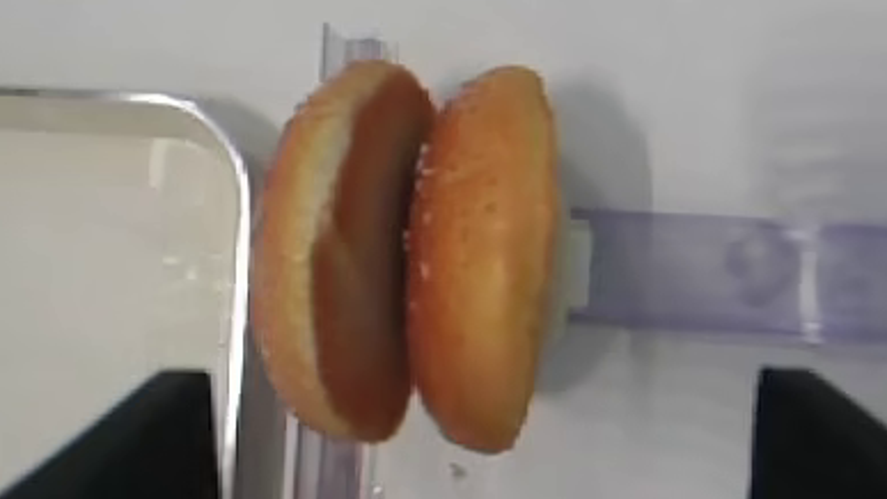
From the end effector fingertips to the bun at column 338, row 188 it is 5 inches.
